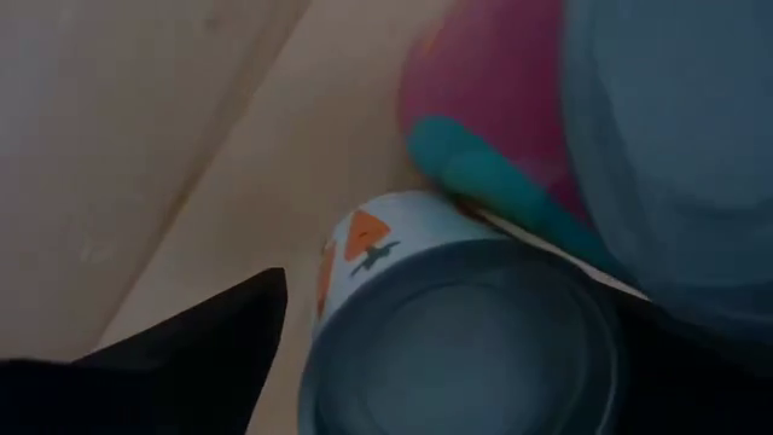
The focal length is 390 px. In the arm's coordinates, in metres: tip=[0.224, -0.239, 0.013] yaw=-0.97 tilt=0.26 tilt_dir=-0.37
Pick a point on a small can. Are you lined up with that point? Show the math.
Small can: pixel (459, 346)
Spot straight below the gripper: (425, 289)
Offset right in the image ≈ -0.003 m
Offset up in the image ≈ 0.001 m
Image right, in the arm's axes = (cos(yaw), sin(yaw)) = (cos(-0.97), sin(-0.97)) = (0.565, -0.825)
Image up, in the arm's axes = (-sin(yaw), cos(yaw)) = (0.825, 0.565)
Move = offset right × image right + offset up × image up = -0.003 × (0.565, -0.825) + 0.001 × (0.825, 0.565) = (-0.001, 0.003) m
New position = tip + move = (0.224, -0.239) + (-0.001, 0.003) = (0.223, -0.236) m
Distance to move = √((-0.001)² + 0.003²) = 0.003 m
Lined up (within 0.02 m)? 0.003 < 0.02, so yes
